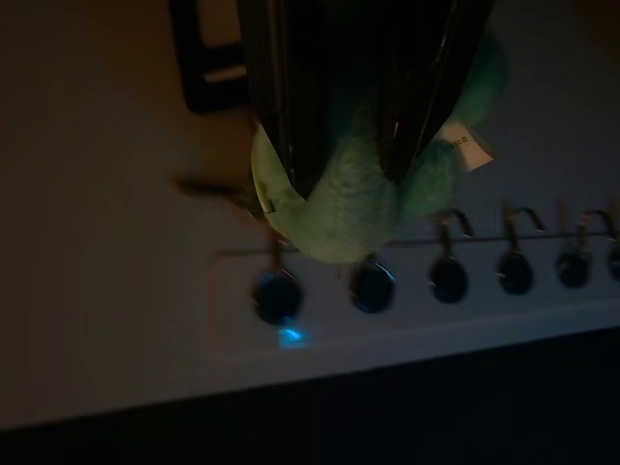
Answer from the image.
Figure out whether the plush @ (348, 207) or the knobs @ (370, 285) is nearer the camera.
A. the knobs
B. the plush
B. the plush
Width of the knobs @ (370, 285) please.
A. 4 centimetres
B. 7 centimetres
C. 2 centimetres
D. 1 centimetre
C. 2 centimetres
